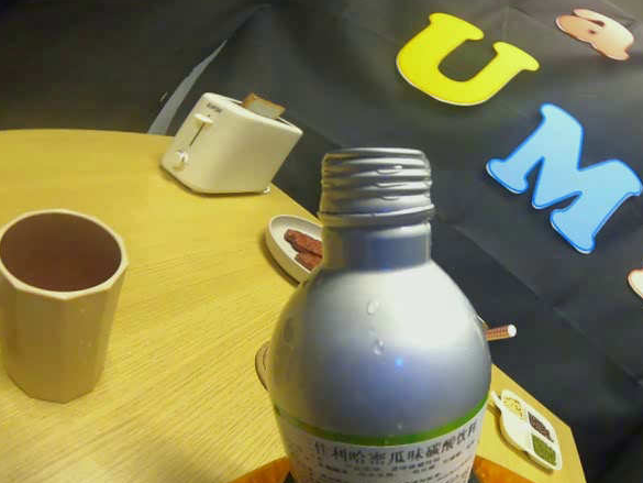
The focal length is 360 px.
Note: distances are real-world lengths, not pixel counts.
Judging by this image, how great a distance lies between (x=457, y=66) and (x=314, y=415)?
0.95m

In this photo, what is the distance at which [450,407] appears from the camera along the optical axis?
0.07 meters

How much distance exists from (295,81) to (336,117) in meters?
0.19

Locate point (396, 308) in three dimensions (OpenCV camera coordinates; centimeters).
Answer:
(1.7, 1.7, 7.8)

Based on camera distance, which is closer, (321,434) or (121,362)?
(321,434)

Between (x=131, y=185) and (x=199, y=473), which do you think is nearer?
(x=199, y=473)

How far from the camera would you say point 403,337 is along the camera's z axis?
74mm

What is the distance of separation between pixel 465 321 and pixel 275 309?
352mm

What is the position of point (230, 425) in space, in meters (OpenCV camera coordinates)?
(-0.076, 0.154, 0.236)

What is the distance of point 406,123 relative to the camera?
0.81 meters

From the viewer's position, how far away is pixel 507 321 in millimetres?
715

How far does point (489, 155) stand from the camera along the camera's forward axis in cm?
74.1

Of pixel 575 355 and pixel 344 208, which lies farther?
pixel 575 355

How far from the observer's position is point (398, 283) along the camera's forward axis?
8.2 centimetres

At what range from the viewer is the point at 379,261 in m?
0.09

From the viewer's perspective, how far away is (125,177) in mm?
574

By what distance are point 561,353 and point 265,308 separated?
0.69 metres

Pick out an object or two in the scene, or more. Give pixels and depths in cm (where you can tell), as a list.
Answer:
- small dish (292,241)
- tabletop (112,434): 18.4 cm
- cup (59,303)
- toaster (228,144): 60.3 cm
- bottle (377,368): 7.1 cm
- little divided tray (529,424): 39.9 cm
